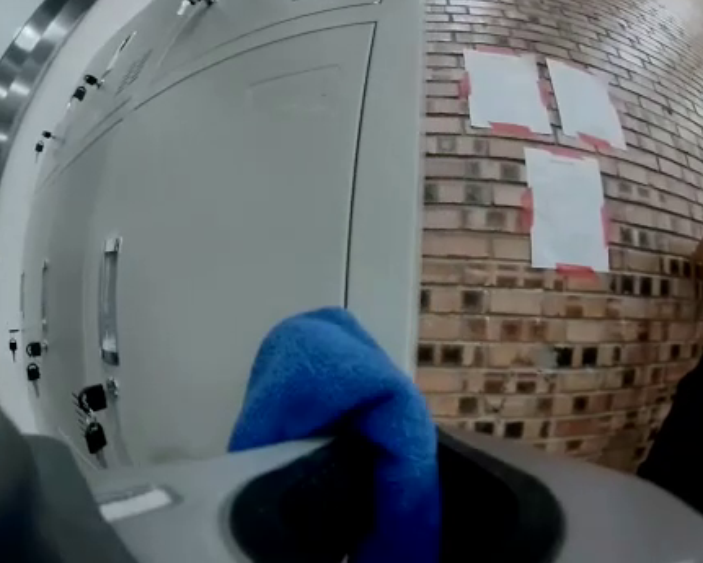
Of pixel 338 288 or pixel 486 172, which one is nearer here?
pixel 338 288

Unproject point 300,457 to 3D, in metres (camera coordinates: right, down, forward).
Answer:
(-0.017, 0.051, 0.063)

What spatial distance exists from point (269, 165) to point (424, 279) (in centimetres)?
43.8

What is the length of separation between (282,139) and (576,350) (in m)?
0.662

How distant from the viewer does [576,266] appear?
0.424m

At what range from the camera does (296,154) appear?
13.6 centimetres

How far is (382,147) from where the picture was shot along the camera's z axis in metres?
0.121

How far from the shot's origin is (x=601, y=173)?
0.415 metres

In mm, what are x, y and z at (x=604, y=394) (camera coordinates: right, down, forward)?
(613, 274, 371)

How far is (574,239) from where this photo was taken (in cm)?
42.9

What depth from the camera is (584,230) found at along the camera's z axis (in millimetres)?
422

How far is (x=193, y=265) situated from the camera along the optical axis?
0.495 feet

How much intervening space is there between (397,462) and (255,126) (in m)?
0.195

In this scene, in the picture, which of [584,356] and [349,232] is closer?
[349,232]

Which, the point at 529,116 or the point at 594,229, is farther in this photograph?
the point at 529,116

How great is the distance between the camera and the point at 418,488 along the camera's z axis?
0.218 ft

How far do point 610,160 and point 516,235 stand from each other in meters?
0.396

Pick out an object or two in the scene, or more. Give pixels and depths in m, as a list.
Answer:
- door [237,248]: 0.141 m
- cloth [328,394]: 0.078 m
